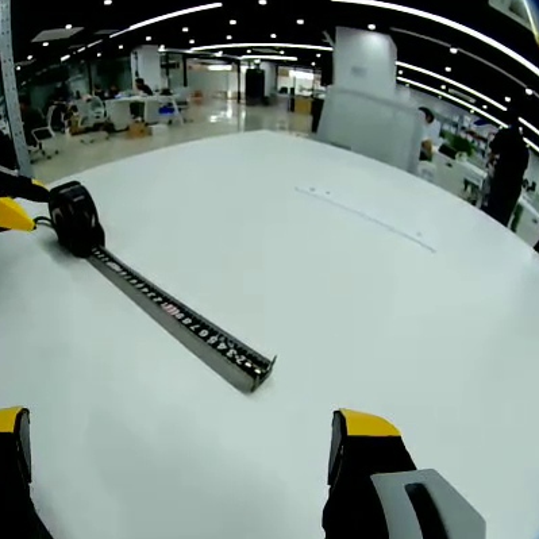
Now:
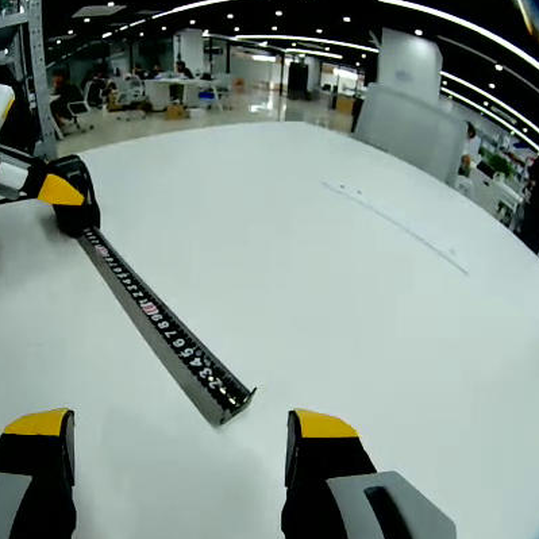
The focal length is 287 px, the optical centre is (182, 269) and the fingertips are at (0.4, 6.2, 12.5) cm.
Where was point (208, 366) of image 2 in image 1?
[232, 348]
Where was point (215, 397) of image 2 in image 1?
[244, 370]
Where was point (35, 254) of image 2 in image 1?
[47, 275]
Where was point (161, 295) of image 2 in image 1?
[177, 297]
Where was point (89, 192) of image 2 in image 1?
[94, 215]
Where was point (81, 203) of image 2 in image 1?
[88, 226]
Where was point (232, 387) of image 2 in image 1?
[256, 360]
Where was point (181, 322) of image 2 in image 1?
[201, 316]
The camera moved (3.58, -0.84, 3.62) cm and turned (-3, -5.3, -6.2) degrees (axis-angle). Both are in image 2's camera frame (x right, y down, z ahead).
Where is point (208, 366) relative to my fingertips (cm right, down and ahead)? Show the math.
Same point in image 1: (232, 348)
Lens distortion: small
Without the rotation = (232, 348) rotated by (3, 5.3, 6.2) degrees = (251, 340)
Disparity in x = 251 - 208 = 43 px
Pixels from centre = 251 - 182 = 69 px
Depth = (focal length · move right - pixels from centre · move ahead) / disparity = (287 · 3.58 - 69 · 3.62) / 43 = (1027.46 - 249.78) / 43 = 777.68 / 43 = 18.1 cm
Right of the camera ≈ 1.7 cm
Down from the camera ≈ 6.4 cm
Offset = (right, down, depth) - fingertips = (1.7, 6.4, 18.1) - (0.4, 6.2, 12.5) = (1.3, 0.2, 5.6) cm
Between the fingers? no
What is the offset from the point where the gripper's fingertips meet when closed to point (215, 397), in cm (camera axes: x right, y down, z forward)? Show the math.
Same point in image 1: (244, 370)
Lens distortion: small
Without the rotation = (244, 370) rotated by (3, 5.3, 6.2) degrees = (260, 363)
Disparity in x = 260 - 215 = 45 px
Pixels from centre = 260 - 182 = 78 px
Depth = (focal length · move right - pixels from centre · move ahead) / disparity = (287 · 3.58 - 78 · 3.62) / 45 = (1027.46 - 282.36) / 45 = 745.1 / 45 = 16.6 cm
Right of the camera ≈ 2.0 cm
Down from the camera ≈ 8.0 cm
Offset = (right, down, depth) - fingertips = (2.0, 8.0, 16.6) - (0.4, 6.2, 12.5) = (1.6, 1.8, 4.1) cm
Between the fingers? no
